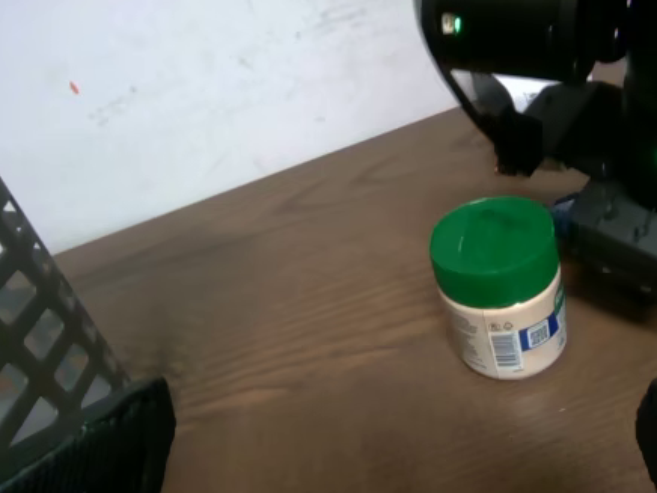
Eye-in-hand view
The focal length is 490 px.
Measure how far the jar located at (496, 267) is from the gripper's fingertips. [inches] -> 5.9 inches.
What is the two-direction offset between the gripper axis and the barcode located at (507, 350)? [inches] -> Right: 2.2 inches / down: 3.9 inches.
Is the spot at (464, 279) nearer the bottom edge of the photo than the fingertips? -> No.
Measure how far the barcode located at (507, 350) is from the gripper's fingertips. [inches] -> 7.0 inches.
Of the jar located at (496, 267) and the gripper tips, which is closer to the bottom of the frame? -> The gripper tips.
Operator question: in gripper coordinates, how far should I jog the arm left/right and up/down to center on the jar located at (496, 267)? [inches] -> Right: 1.8 inches / down: 1.9 inches.
